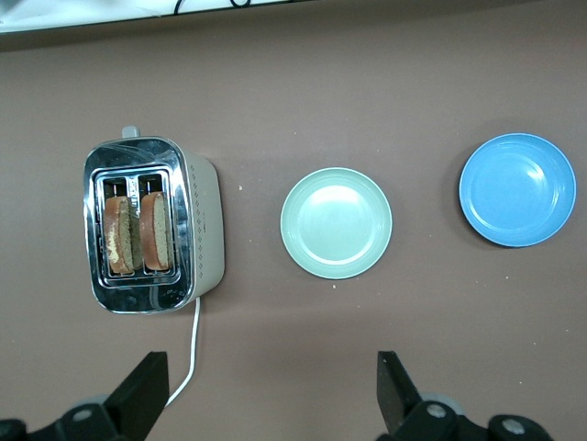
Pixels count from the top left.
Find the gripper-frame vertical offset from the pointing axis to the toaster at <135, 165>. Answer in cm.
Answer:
up 11
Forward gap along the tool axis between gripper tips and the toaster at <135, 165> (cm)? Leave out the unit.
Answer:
34
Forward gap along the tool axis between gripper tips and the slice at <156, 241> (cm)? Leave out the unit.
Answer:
29
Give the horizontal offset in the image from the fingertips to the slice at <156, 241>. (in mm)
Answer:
left 171
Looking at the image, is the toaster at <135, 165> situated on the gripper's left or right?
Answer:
left
